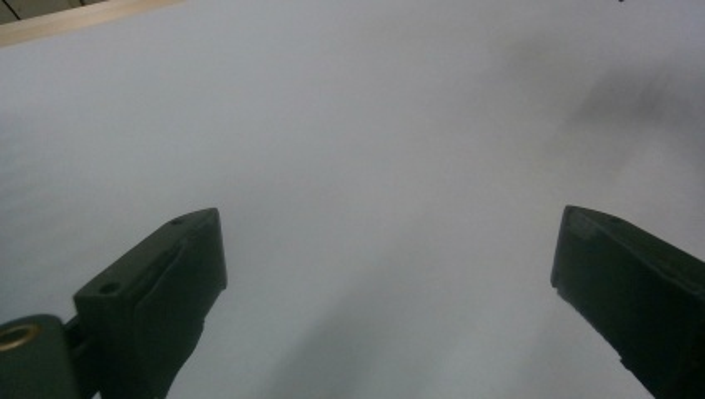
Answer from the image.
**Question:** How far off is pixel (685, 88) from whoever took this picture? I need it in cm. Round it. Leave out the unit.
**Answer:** 29

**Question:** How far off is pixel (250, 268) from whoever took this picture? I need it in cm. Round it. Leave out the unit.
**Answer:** 17

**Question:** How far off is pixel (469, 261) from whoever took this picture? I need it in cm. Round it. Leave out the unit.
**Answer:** 17

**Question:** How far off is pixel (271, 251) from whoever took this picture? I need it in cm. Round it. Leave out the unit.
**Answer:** 17

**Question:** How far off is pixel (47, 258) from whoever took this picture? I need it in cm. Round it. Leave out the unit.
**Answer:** 16

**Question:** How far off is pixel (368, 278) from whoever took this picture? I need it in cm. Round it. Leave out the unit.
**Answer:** 16

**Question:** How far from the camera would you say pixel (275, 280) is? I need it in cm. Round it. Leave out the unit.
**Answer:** 16

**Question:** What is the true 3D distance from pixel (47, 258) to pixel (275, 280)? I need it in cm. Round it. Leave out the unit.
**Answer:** 10

